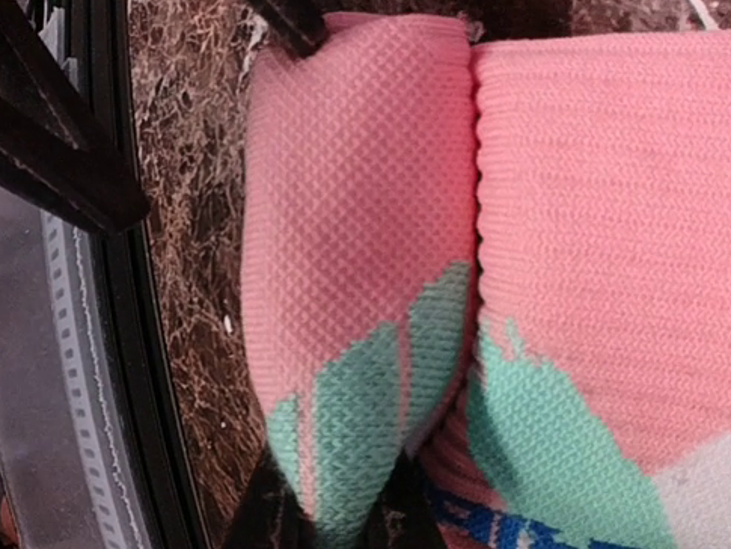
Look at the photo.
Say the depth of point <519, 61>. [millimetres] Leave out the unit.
70

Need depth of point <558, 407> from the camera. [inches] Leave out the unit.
2.6

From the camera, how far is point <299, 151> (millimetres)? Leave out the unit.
68

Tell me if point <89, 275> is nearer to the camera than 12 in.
Yes.

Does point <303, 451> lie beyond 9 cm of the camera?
No.

